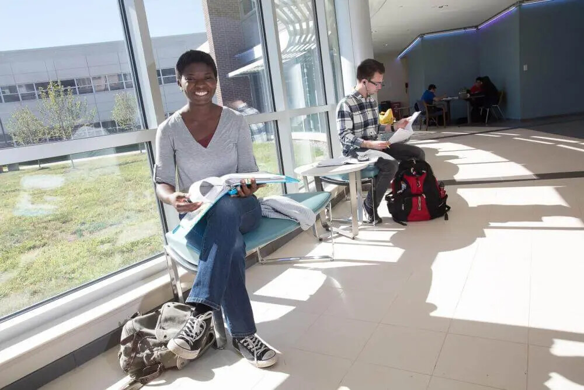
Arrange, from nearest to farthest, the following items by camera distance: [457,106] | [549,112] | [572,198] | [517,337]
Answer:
[517,337], [572,198], [549,112], [457,106]

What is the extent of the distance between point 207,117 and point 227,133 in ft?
0.42

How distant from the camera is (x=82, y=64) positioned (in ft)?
7.14

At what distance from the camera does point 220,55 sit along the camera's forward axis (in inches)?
128

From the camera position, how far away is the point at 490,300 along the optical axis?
2.02 metres

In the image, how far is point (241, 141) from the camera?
2137 mm

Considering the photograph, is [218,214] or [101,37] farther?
[101,37]

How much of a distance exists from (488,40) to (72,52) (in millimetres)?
12527

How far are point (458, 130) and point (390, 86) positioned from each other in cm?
881

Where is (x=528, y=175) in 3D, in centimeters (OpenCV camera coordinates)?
(265, -22, 455)

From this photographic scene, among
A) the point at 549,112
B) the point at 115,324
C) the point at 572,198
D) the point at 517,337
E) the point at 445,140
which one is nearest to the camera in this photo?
the point at 517,337

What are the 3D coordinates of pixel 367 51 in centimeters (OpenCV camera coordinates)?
(91, -173, 490)

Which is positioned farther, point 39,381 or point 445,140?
point 445,140

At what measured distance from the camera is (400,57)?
17.9 meters

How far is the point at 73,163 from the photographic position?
2080mm

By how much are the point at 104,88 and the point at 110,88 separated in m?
0.03

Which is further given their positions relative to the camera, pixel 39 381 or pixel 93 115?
pixel 93 115

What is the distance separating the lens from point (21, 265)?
187 cm

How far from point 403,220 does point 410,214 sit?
0.08 metres

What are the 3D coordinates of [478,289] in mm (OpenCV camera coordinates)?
(986, 498, 2152)

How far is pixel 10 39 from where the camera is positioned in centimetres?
189

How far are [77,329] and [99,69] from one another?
1.37m

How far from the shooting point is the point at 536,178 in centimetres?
434
